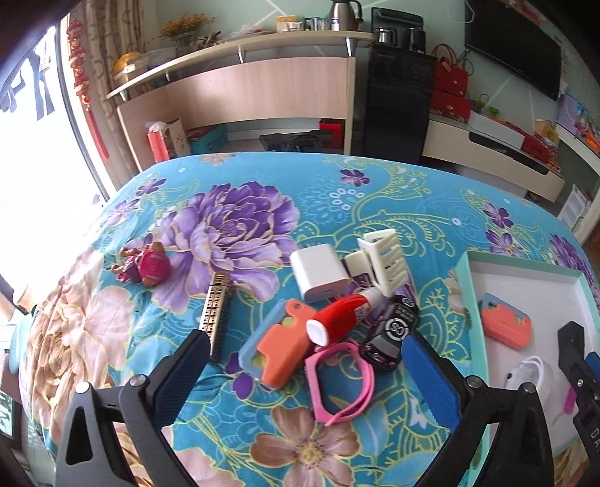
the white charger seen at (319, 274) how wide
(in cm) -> 4.4 cm
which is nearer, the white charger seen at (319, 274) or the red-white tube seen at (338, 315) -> the red-white tube
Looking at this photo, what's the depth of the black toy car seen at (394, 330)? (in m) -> 0.149 m
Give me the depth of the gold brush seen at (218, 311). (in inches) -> 6.9 in
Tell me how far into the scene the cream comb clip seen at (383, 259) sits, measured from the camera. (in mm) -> 178 mm
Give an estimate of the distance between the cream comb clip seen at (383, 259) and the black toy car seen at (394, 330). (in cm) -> 5.9 cm
